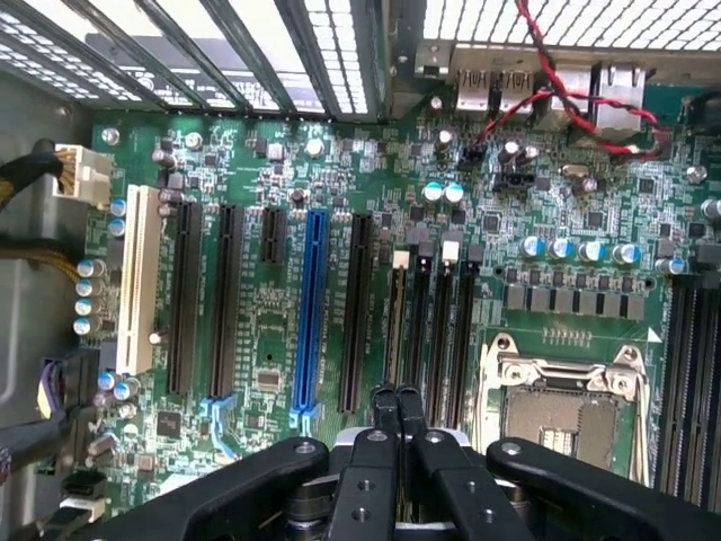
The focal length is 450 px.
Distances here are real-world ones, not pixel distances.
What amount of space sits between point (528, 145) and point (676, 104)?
66mm

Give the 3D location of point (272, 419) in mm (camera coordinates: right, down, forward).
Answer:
(-42, 69, 210)

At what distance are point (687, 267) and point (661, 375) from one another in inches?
1.95

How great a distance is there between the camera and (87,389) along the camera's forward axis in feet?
0.677

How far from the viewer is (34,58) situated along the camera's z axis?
0.525ft

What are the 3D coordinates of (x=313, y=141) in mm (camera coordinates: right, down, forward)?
(-21, -62, 204)

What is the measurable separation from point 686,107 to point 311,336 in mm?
192

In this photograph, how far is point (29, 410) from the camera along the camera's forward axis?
19.6 centimetres

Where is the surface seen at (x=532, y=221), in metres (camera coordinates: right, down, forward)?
(0.078, -0.024, 0.200)

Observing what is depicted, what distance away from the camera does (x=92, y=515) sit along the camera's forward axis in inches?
8.28

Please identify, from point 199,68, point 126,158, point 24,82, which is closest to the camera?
point 199,68

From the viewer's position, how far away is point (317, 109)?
0.643ft

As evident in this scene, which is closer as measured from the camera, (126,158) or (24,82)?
(24,82)

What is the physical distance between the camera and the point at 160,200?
20.0cm

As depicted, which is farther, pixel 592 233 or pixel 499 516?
pixel 592 233

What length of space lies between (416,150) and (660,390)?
0.505ft

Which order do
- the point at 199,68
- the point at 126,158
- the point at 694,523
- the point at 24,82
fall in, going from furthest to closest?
the point at 126,158 → the point at 24,82 → the point at 199,68 → the point at 694,523

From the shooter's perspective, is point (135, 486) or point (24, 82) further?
point (135, 486)

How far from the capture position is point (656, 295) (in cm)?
19.6

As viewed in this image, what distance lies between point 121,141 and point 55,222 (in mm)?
49

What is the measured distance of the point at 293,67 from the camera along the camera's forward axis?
0.155 meters

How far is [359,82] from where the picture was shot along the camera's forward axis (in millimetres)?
159

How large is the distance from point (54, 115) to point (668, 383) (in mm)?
301
